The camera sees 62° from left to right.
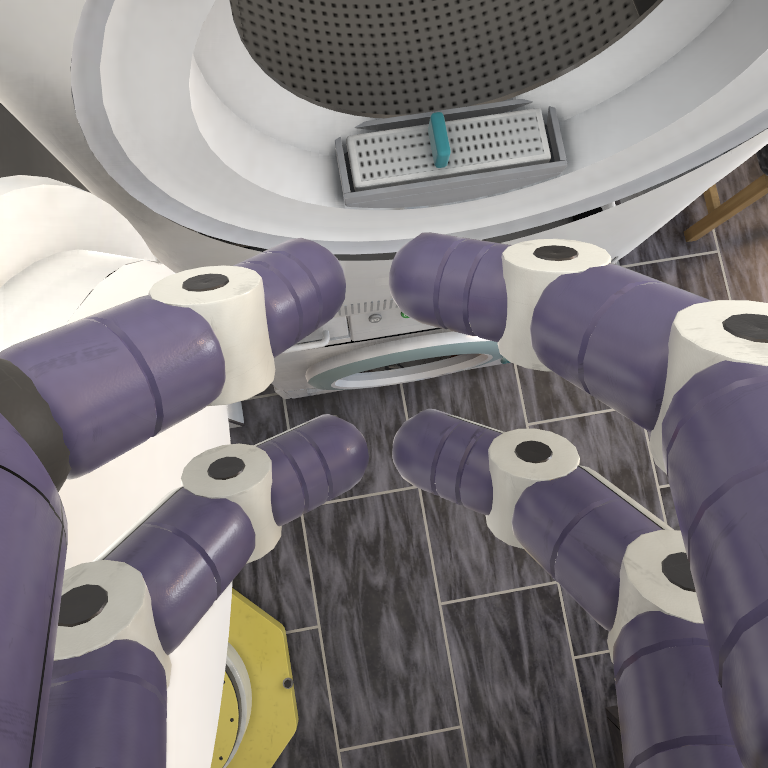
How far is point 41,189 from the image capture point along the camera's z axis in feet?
0.966

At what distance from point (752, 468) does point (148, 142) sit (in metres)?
0.412

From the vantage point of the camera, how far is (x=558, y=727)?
5.273 ft

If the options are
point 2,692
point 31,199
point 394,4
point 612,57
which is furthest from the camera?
point 394,4

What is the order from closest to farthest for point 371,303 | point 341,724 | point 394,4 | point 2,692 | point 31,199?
point 2,692
point 31,199
point 394,4
point 371,303
point 341,724

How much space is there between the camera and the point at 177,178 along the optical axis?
0.458m

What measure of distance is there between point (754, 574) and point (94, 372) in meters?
0.110

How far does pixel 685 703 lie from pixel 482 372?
1.611 meters

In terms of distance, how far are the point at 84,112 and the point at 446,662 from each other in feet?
5.122

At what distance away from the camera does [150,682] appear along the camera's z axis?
5.21 inches

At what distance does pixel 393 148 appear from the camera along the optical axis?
566 mm

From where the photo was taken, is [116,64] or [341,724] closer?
[116,64]

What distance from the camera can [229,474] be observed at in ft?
0.596

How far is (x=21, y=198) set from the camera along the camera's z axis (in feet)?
0.909

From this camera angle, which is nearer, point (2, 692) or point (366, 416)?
point (2, 692)

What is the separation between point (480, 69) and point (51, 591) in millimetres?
693

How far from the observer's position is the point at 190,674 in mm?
423

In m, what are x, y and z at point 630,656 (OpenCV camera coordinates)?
(0.051, 0.056, 0.132)

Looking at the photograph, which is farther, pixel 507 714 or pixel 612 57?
pixel 507 714

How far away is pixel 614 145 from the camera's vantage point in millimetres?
556

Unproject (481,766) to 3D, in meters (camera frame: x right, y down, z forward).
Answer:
(0.241, 0.947, 1.590)

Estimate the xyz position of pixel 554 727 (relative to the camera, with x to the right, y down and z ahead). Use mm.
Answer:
(426, 859, 1607)

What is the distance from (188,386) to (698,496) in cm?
9.7
